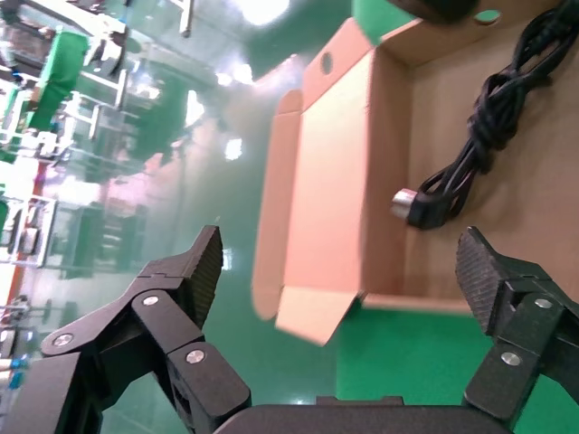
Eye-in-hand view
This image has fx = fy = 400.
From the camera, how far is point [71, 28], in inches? Estimated at 170 inches.
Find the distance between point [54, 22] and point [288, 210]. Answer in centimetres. Looks like 490 centimetres.
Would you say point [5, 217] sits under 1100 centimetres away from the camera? Yes
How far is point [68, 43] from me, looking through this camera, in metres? It's about 3.91 metres away.
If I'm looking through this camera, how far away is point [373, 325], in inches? It's about 14 inches away.
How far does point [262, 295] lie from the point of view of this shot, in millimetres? It's about 498 millimetres away.
